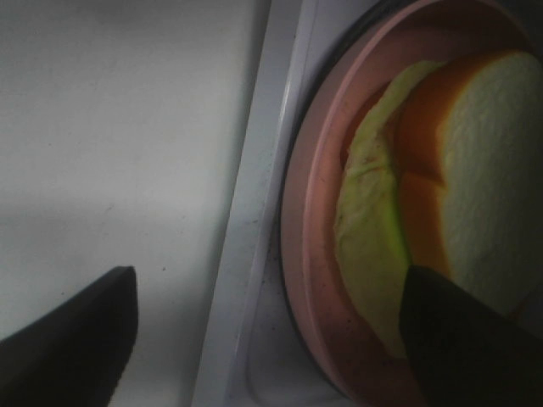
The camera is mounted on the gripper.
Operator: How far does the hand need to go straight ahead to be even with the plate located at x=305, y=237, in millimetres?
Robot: about 39 mm
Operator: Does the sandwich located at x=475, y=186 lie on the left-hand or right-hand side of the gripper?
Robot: right
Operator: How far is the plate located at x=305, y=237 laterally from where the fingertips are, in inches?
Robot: right by 0.5 in
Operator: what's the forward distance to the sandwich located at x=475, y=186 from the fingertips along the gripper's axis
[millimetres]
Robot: about 79 mm
